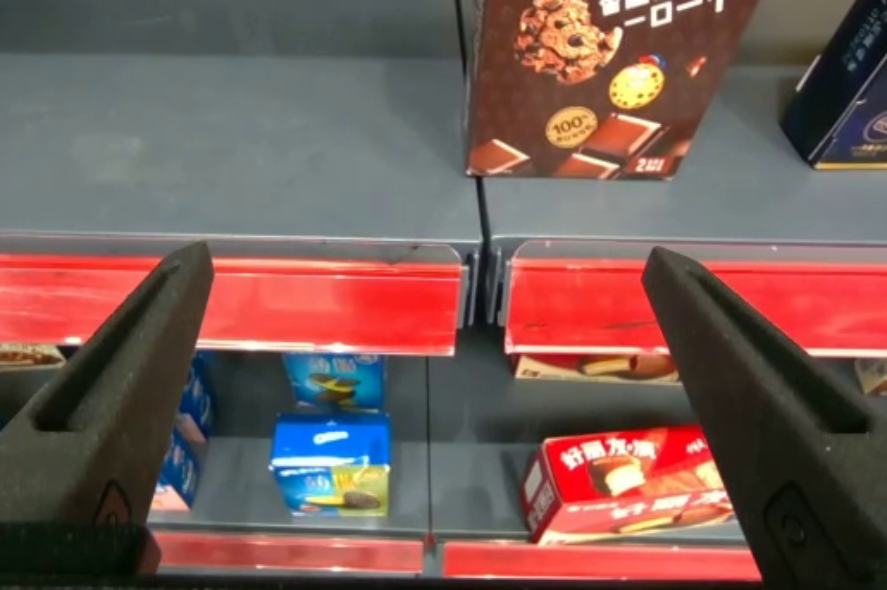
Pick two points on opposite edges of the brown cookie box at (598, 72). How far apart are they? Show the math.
True size ≈ 8.8 cm
Opposite edges: (470, 70), (722, 75)
Size in pixels = √((722 - 470)² + (75 - 70)²) = 252 px
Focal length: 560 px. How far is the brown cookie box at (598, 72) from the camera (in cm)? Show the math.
Distance = focal length × true size / size in pixels = 560 × 8.8 / 252 = 19.6 cm
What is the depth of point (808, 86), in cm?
23.8
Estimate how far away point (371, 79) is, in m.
0.293
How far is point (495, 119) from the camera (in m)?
0.216
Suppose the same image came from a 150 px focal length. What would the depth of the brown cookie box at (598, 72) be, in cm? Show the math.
Distance = focal length × true size / size in pixels = 150 × 8.8 / 252 = 5.2 cm
